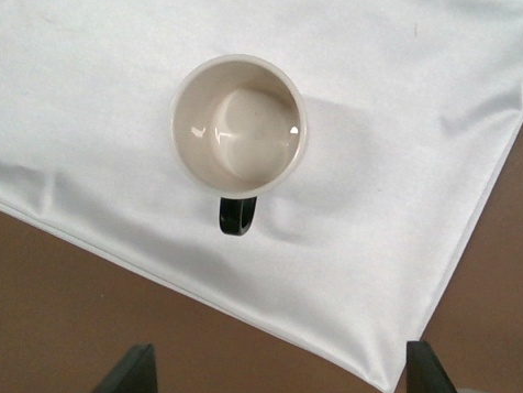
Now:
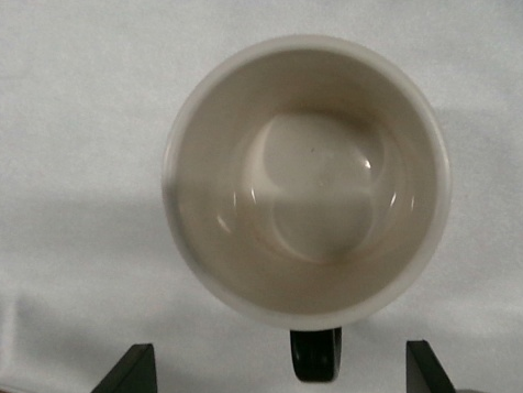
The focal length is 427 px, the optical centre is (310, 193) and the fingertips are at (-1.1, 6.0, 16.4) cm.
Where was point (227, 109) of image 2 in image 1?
[208, 82]
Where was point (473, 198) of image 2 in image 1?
[344, 159]
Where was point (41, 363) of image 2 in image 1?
[68, 214]
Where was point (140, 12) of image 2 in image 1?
[163, 6]
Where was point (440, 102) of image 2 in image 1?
[336, 99]
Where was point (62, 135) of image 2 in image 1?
[100, 75]
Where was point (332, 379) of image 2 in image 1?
[240, 233]
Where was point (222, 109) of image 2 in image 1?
[205, 82]
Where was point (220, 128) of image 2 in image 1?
[202, 91]
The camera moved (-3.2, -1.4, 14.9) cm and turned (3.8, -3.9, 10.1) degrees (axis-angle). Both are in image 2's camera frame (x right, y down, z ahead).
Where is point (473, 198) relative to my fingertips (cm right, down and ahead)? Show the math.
Match in image 1: (344, 159)
Lens distortion: small
Corrected for the turn = (344, 159) rotated by (-3.8, 3.9, -10.1) degrees = (369, 179)
Shift in x = 369 - 473 = -104 px
Pixels from centre = 369 - 310 = 59 px
Depth = (focal length * move right - pixels from centre * move ahead) / shift = (427 * (-3.2) - 59 * 14.9) / (-104) = (-1366.4 - 879.1) / (-104) = -2245.5 / (-104) = 21.6 cm
Right of the camera = (x - centre x) * depth / focal length = (473 - 310) * 21.6 / 427 = 8.2 cm
Down from the camera = (y - centre y) * depth / focal length = (198 - 193) * 21.6 / 427 = 0.3 cm
From the fingertips = (right, down, depth) - fingertips = (8.2, 0.3, 21.6) - (-1.1, 6.0, 16.4) = (9.3, -5.7, 5.2) cm
Between the fingers? no
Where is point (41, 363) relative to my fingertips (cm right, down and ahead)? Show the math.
Match in image 1: (68, 214)
Lens distortion: small
Corrected for the turn = (68, 214) rotated by (-3.8, 3.9, -10.1) degrees = (113, 280)
Shift in y = 280 - 363 = -83 px
Pixels from centre = 280 - 193 = 87 px
Depth = (focal length * move down - pixels from centre * move ahead) / shift = (427 * (-1.4) - 87 * 14.9) / (-83) = (-597.8 - 1296.3) / (-83) = -1894.1 / (-83) = 22.8 cm
Right of the camera ≈ -14.5 cm
Down from the camera ≈ 9.3 cm
From the fingertips = (right, down, depth) - fingertips = (-14.5, 9.3, 22.8) - (-1.1, 6.0, 16.4) = (-13.4, 3.3, 6.4) cm
Between the fingers? no
